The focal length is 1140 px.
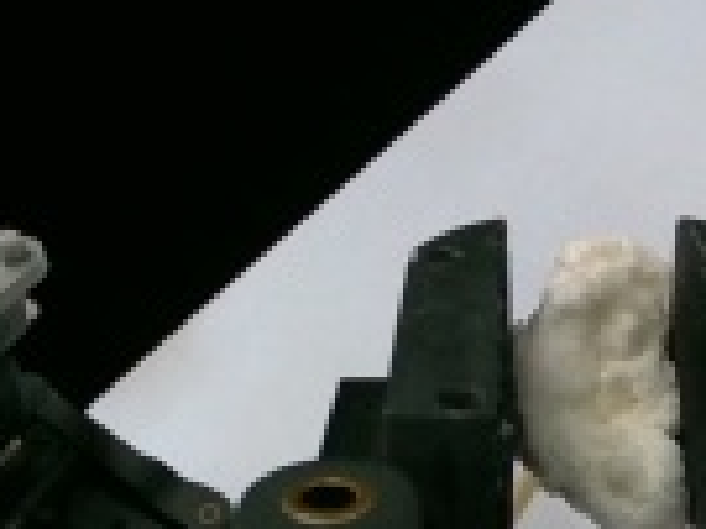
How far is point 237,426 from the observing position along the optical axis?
1.462 feet

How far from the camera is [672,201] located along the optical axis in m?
0.35

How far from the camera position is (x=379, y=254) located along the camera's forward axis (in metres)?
0.47

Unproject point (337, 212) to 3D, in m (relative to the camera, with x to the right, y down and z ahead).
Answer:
(-0.005, -0.024, 0.529)

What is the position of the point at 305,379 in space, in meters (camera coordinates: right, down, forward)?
(-0.016, 0.043, 0.436)

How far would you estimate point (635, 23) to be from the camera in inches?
18.16

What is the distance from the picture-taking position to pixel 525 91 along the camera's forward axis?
48.7 cm

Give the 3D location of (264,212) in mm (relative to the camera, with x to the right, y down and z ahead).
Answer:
(-86, -54, 1191)

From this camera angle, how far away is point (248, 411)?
0.45 metres

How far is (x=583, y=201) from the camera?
391mm

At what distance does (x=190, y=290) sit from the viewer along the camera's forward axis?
1208 mm

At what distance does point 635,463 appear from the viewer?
0.08 meters
